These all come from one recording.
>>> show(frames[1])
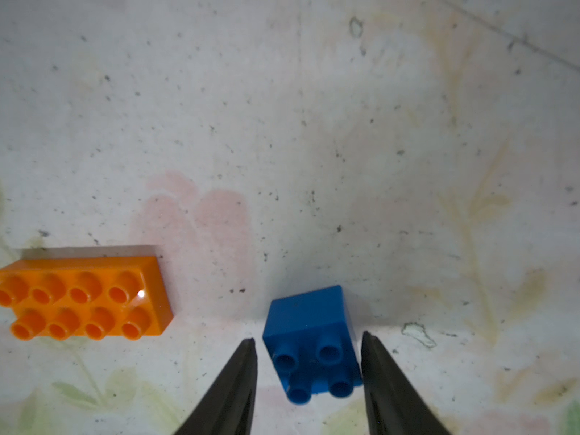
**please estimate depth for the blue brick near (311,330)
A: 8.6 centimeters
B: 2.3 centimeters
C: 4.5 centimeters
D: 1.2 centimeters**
A

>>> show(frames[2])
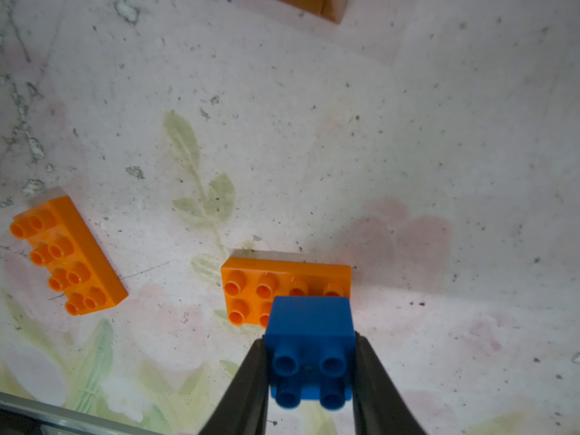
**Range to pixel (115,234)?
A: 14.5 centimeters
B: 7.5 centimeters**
A

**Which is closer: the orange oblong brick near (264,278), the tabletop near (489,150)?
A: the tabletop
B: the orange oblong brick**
A

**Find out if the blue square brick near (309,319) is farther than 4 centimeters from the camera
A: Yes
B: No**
A

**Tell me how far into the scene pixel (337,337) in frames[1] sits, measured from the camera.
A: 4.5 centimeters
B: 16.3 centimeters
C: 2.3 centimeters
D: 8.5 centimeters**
D

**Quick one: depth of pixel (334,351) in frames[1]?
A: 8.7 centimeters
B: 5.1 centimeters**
A

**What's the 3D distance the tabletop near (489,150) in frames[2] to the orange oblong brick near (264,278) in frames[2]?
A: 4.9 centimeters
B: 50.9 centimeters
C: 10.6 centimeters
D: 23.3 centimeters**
C

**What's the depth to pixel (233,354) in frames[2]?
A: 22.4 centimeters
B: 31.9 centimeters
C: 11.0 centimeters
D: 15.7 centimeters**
D

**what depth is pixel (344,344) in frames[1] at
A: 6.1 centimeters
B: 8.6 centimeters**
B

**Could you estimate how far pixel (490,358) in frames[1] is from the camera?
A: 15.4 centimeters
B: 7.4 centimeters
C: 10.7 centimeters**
C

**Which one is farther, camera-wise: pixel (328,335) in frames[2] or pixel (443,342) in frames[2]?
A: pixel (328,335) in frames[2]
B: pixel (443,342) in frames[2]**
B

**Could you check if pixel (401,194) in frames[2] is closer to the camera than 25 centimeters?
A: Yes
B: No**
A

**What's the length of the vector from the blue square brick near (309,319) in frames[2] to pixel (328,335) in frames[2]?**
0.9 centimeters.

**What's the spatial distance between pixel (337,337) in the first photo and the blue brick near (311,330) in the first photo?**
0.9 centimeters.

